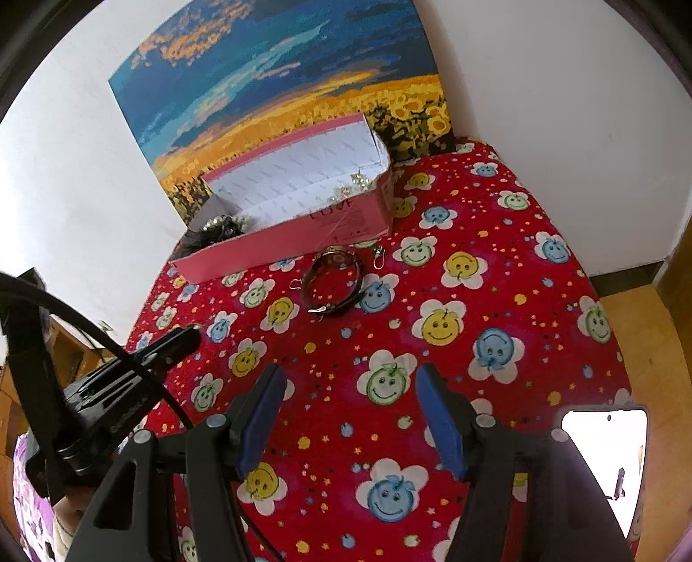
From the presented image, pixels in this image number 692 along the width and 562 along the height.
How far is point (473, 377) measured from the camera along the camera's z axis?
144mm

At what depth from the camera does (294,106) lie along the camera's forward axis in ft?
1.022

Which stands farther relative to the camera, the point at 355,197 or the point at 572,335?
the point at 355,197

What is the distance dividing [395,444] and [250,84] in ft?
1.410

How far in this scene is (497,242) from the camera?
0.663 ft

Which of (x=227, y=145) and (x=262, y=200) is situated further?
(x=262, y=200)

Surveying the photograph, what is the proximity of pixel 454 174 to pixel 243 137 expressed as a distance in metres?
0.298

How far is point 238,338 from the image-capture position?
0.234 m

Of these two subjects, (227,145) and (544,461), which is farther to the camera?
(227,145)

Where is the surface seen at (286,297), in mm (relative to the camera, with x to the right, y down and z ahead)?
(-55, 15, 247)

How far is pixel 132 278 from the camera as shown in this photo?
0.675m

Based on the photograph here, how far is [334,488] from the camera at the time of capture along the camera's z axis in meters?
0.124

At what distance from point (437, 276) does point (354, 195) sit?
96mm

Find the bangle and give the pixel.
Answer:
(333, 282)

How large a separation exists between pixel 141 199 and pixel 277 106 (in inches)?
16.00

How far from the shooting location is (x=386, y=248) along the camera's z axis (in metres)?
0.242

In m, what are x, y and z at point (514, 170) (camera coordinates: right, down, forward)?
(0.292, -0.199, 0.381)

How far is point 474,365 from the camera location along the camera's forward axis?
0.488 feet
